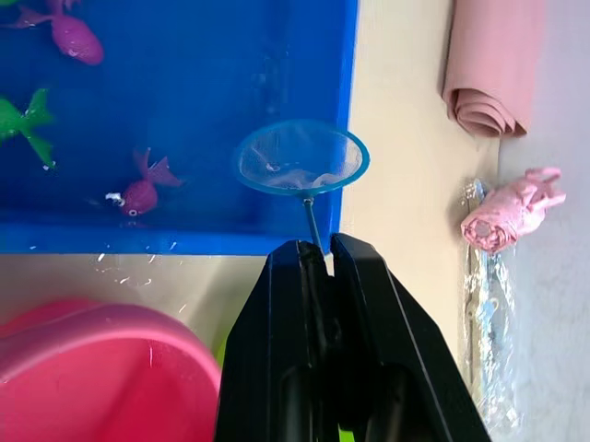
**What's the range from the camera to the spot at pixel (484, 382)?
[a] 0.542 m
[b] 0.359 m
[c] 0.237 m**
[a]

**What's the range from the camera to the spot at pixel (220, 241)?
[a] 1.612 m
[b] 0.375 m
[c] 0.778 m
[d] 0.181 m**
[d]

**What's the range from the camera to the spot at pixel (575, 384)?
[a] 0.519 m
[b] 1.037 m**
[a]

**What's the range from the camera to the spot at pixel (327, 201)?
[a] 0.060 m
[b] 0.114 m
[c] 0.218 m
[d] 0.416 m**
[c]

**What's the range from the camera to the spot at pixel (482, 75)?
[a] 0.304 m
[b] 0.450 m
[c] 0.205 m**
[b]

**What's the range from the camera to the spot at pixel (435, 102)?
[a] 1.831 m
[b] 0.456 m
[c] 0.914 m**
[b]

